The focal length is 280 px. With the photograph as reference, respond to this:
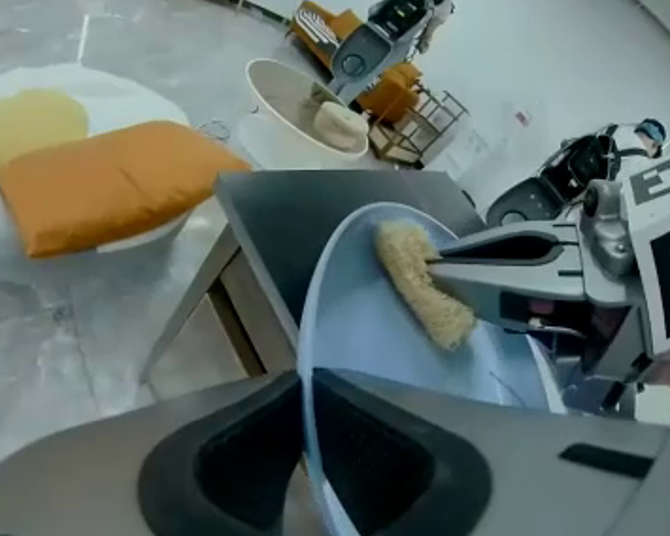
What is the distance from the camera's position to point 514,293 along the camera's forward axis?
146 mm

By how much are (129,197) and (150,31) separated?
185.2 cm

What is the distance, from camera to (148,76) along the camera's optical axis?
111.5 cm

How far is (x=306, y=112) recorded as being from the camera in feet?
3.845

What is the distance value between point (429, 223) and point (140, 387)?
2.736 feet

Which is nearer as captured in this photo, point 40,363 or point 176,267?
point 40,363

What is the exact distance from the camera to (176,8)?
159.8 centimetres

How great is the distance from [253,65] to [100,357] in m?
1.152

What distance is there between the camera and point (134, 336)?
70.1 centimetres

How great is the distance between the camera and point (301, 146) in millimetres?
963

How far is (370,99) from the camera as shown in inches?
94.22

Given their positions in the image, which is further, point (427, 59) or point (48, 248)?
point (427, 59)

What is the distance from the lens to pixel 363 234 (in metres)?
0.176

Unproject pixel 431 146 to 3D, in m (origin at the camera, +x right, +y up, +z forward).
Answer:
(1.076, 1.299, 2.897)

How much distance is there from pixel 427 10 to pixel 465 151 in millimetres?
1270

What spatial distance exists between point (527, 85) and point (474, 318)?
3.134 meters

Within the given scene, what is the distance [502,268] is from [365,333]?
0.088 metres

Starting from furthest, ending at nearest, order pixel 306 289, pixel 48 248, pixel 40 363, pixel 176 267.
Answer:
pixel 176 267 > pixel 40 363 > pixel 48 248 > pixel 306 289

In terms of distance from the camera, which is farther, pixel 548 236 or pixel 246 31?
pixel 246 31

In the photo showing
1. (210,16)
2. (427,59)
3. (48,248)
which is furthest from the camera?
(427,59)

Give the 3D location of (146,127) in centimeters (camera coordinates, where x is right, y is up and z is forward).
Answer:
(-48.5, 36.1, 58.3)

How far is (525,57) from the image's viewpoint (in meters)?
2.048

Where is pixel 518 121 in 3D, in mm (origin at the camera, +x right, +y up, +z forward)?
(1625, 1209, 2103)
